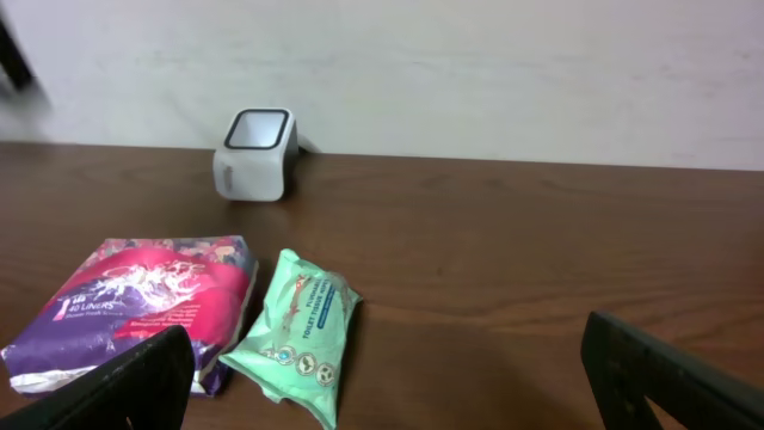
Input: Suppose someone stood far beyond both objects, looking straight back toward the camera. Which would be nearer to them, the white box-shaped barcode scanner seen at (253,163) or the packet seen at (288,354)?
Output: The white box-shaped barcode scanner.
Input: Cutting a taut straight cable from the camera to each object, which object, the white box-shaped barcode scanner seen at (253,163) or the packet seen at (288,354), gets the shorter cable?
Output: The packet.
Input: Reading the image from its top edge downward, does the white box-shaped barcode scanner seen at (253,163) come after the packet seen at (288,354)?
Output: No.
